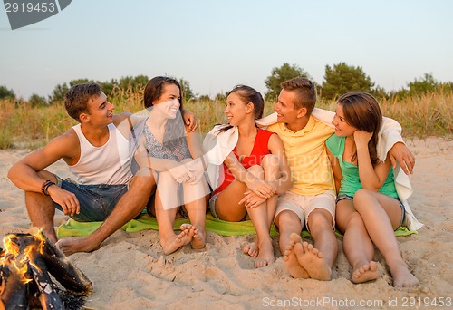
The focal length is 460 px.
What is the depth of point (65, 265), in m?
2.394
